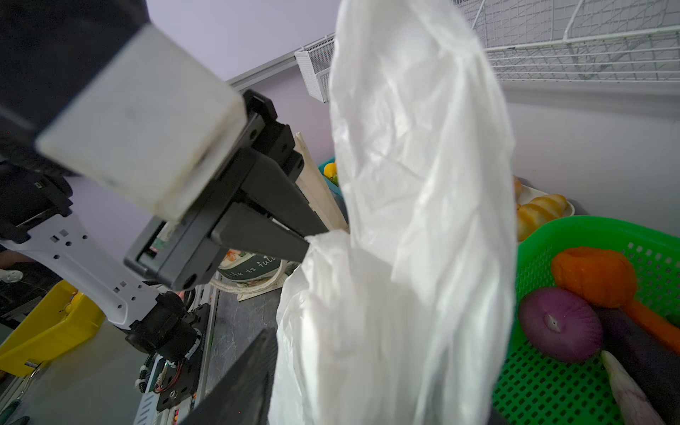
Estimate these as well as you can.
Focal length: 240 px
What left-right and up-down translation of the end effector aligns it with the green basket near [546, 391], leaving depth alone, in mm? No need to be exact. right 230 mm; down 210 mm
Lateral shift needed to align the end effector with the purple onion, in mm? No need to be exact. right 241 mm
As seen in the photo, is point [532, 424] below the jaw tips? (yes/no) yes
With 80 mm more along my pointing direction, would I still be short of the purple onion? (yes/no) yes
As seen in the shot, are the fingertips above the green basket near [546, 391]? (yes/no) yes
